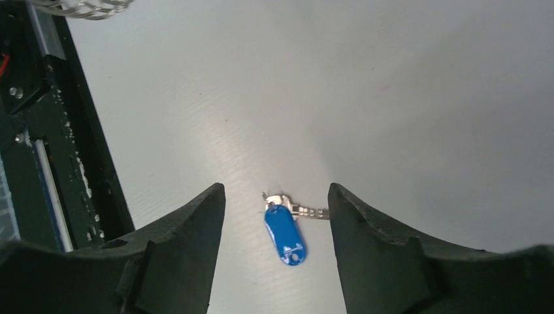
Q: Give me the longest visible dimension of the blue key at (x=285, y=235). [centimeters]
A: 4.9 cm
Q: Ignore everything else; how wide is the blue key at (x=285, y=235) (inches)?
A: 0.9 in
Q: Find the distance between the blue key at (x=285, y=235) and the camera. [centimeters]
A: 21.6 cm
